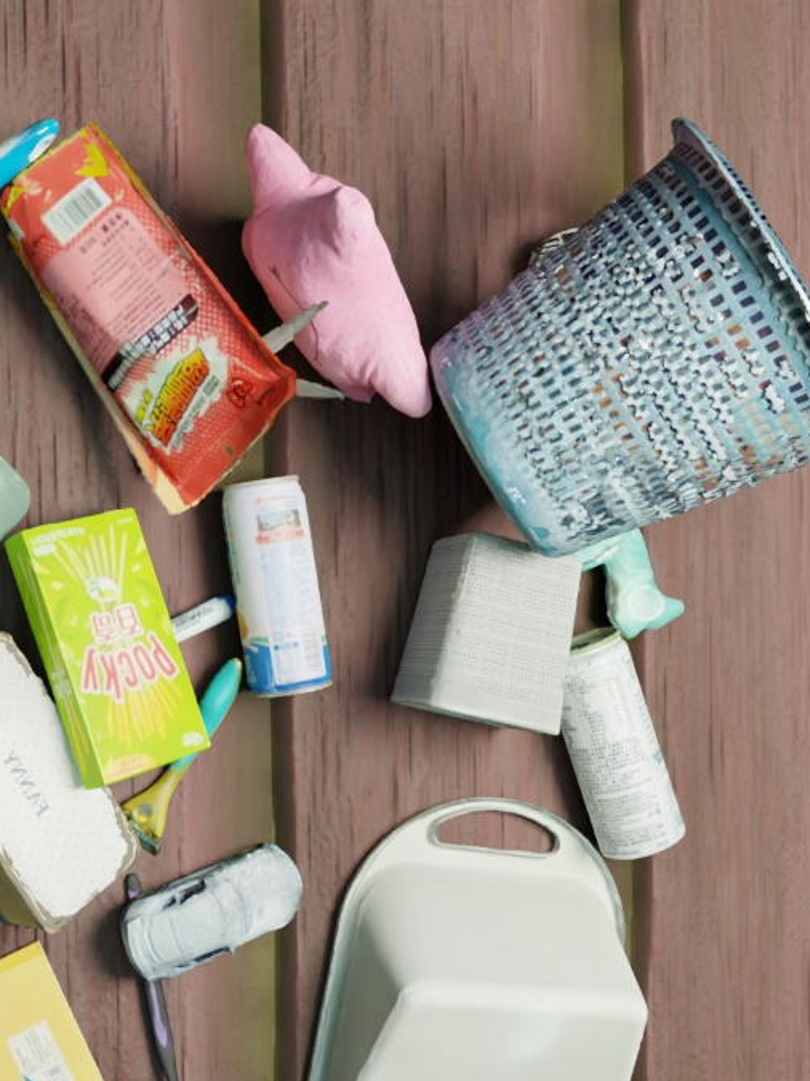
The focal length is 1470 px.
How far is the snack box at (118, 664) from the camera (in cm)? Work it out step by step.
Endpoints: (68, 519), (151, 771)
Real size ≈ 15.9 cm
Size in the image = sqrt((151 - 68)^2 + (771 - 519)^2) = 265 px
Depth = focal length * real size / size in the image = 1470 * 15.9 / 265 = 88.2 cm
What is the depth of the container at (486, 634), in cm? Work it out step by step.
Endpoints: (514, 540), (475, 721)
Real size ≈ 11.9 cm
Size in the image = sqrt((514 - 475)^2 + (721 - 540)^2) = 185 px
Depth = focal length * real size / size in the image = 1470 * 11.9 / 185 = 94.6 cm
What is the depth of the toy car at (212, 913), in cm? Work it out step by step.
Endpoints: (125, 952), (299, 872)
Real size ≈ 12.1 cm
Size in the image = sqrt((299 - 125)^2 + (952 - 872)^2) = 192 px
Depth = focal length * real size / size in the image = 1470 * 12.1 / 192 = 92.6 cm
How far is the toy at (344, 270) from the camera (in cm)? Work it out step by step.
Endpoints: (255, 124), (367, 403)
Real size ≈ 18.1 cm
Size in the image = sqrt((367 - 255)^2 + (403 - 124)^2) = 301 px
Depth = focal length * real size / size in the image = 1470 * 18.1 / 301 = 88.4 cm
